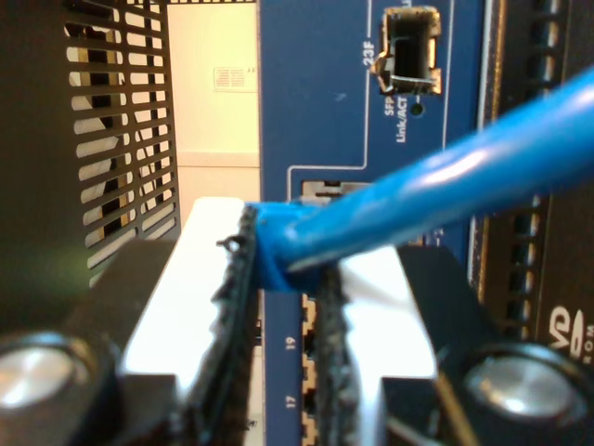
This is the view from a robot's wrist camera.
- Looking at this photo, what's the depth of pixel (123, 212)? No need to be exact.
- 42 centimetres
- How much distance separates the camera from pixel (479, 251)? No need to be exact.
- 11 centimetres
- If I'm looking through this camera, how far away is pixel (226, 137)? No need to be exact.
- 311 centimetres
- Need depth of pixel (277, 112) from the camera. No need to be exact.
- 12 centimetres
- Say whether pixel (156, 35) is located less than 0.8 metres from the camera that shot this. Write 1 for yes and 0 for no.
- 1
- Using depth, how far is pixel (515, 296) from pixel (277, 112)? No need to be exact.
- 6 centimetres
